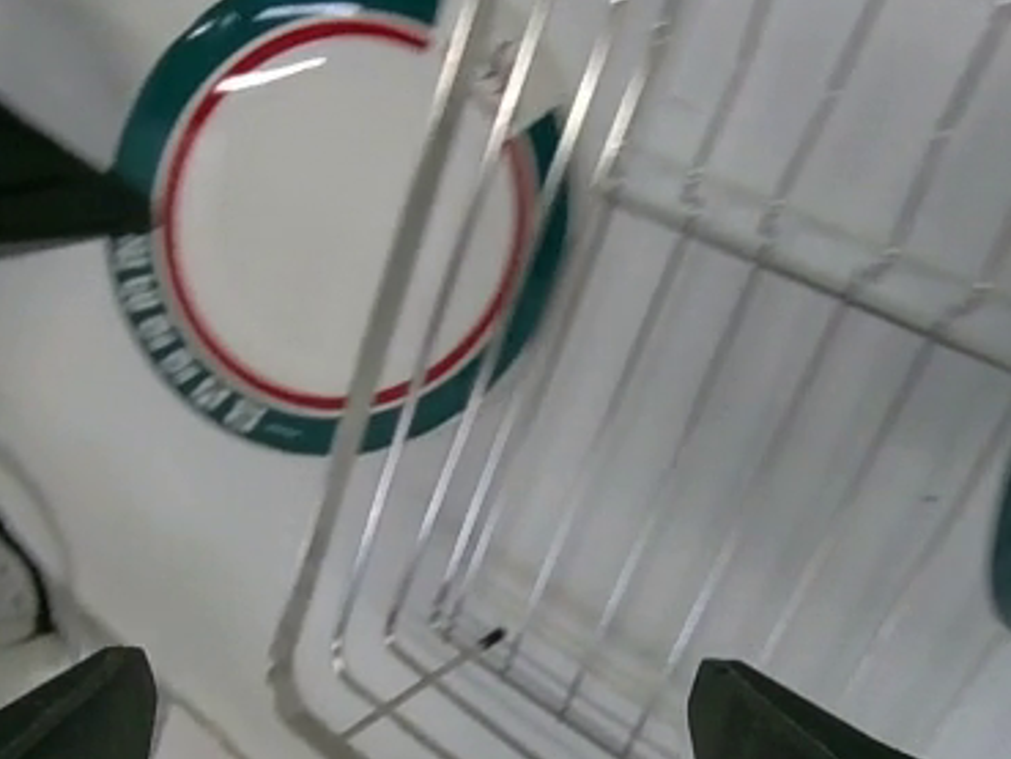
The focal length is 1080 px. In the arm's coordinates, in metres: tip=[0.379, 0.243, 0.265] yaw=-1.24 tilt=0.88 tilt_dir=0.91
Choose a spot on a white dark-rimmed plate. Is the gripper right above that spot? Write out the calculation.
White dark-rimmed plate: at (278, 127)
Going straight down, the gripper lands at: (858, 485)
Error right in the picture ≈ -0.255 m
Error up in the picture ≈ 0.148 m
Picture right, in the arm's axes = (cos(yaw), sin(yaw)) = (cos(-1.24), sin(-1.24)) = (0.325, -0.946)
Picture up, in the arm's axes = (-sin(yaw), cos(yaw)) = (0.946, 0.325)
Move = error right × picture right + error up × picture up = -0.255 × (0.325, -0.946) + 0.148 × (0.946, 0.325) = (0.057, 0.289) m
Target = tip + move = (0.379, 0.243) + (0.057, 0.289) = (0.436, 0.532) m
Distance to move = √(0.057² + 0.289²) = 0.295 m
Lined up (within 0.02 m)? 0.295 ≥ 0.02, so no
